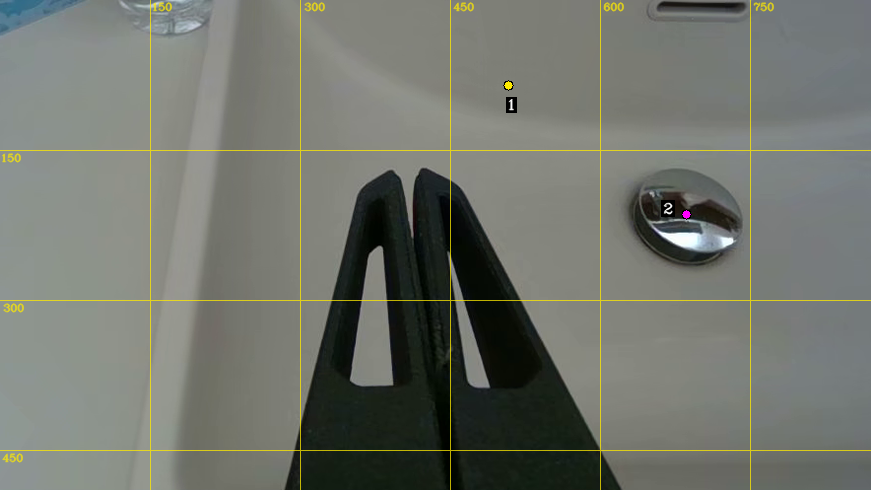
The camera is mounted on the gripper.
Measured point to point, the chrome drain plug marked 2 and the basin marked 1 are 0.147 m apart.
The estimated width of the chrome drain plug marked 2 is 0.070 m.
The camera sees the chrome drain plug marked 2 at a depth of 0.418 m.
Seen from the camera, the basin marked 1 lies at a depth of 0.449 m.
